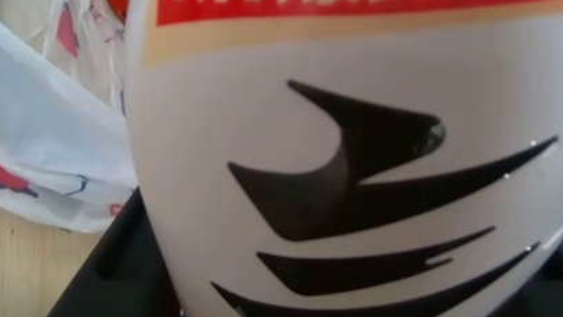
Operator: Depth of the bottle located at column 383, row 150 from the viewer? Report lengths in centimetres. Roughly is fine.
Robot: Looks like 5 cm.
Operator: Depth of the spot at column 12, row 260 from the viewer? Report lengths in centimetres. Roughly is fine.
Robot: Looks like 18 cm.
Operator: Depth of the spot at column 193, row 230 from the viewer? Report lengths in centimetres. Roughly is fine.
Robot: Looks like 7 cm.
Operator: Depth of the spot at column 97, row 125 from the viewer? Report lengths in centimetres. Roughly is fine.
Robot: Looks like 19 cm.
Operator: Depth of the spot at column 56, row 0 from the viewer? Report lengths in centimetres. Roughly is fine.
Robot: Looks like 25 cm.
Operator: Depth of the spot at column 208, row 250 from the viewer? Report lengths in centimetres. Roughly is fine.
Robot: Looks like 7 cm.
